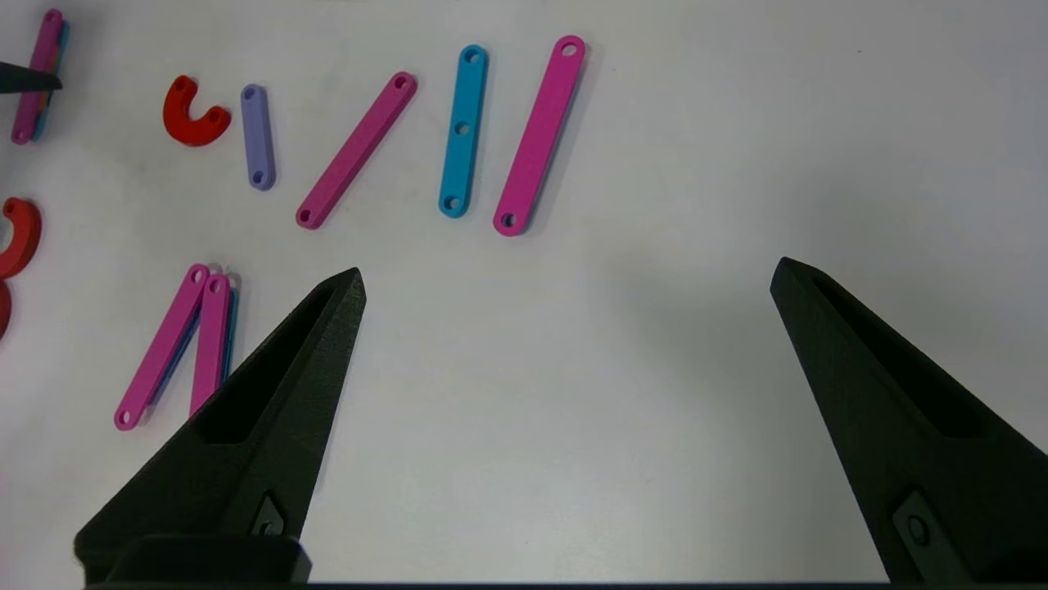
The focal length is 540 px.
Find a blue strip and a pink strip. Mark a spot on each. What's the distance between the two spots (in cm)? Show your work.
Blue strip: pixel (456, 185), depth ≈ 33.7 cm
Pink strip: pixel (398, 91), depth ≈ 36.2 cm
Difference across the image ≈ 8.2 cm
Depth difference = 36.2 - 33.7 = 2.5 cm
Straight-line distance = √(difference across the image² + depth difference²) = √(8.2² + 2.5²) = 8.6 cm
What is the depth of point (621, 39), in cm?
33.2
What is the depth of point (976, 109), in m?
0.270
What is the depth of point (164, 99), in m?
0.440
